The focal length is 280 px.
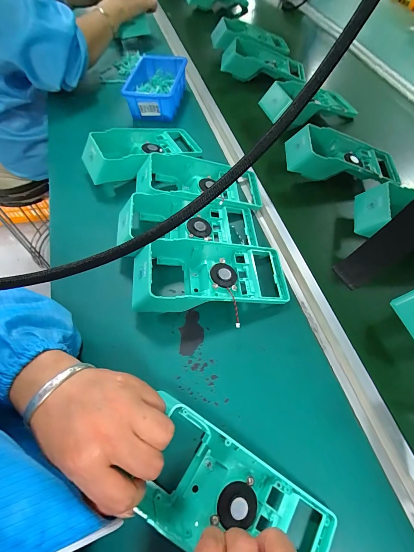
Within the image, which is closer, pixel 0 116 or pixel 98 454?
pixel 98 454

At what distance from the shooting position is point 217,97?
2.050 ft

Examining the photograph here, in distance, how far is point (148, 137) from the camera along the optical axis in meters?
0.49

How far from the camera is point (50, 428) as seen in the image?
19.9cm

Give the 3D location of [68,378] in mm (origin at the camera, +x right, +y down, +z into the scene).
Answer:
(-114, 84, 226)

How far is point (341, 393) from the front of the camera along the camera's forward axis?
0.30 meters

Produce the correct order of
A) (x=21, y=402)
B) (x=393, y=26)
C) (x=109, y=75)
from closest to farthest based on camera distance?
(x=21, y=402), (x=109, y=75), (x=393, y=26)

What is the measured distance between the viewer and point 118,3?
645 mm

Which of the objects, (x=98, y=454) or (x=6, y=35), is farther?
(x=6, y=35)

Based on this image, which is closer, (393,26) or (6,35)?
(6,35)

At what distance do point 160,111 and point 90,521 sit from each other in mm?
597

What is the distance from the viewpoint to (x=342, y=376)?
0.30m

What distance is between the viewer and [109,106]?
24.49 inches

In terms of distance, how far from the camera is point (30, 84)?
1.890ft

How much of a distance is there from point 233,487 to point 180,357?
0.425ft

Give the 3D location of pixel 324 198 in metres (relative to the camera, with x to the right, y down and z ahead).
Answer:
(0.191, -0.126, 0.446)

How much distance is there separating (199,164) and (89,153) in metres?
0.17

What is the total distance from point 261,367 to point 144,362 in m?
0.13

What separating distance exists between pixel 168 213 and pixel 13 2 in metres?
0.45

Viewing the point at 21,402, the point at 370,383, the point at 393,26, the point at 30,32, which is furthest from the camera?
the point at 393,26

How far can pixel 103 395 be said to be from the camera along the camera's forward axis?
20.5 cm

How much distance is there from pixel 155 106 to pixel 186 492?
0.58 meters

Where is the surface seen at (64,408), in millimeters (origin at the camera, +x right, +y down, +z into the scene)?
(-106, 98, 205)
